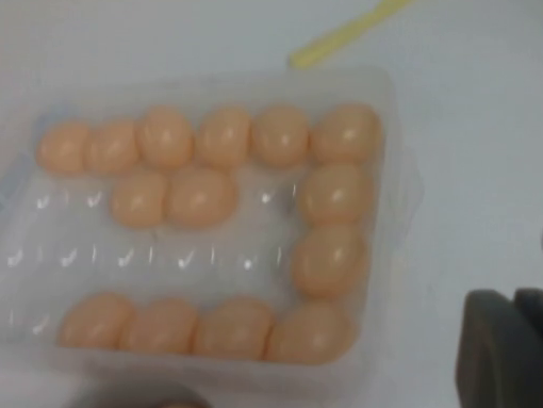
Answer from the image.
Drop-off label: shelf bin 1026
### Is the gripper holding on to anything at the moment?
No, the gripper doesn't appear to be holding or touching anything.

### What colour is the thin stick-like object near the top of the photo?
Yellow

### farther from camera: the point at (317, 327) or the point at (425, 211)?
The point at (425, 211) lies farther out.

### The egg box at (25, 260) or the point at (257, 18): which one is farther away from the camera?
I think the point at (257, 18).

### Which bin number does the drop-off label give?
Bin 1026

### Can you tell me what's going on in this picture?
A clear plastic tray partly filled with brownish-orange eggs sits on a pale surface, with a thin stick-like object behind it and dark gripper fingers at the right edge.

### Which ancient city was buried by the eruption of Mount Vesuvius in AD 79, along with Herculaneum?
Pompeii was buried by that eruption.

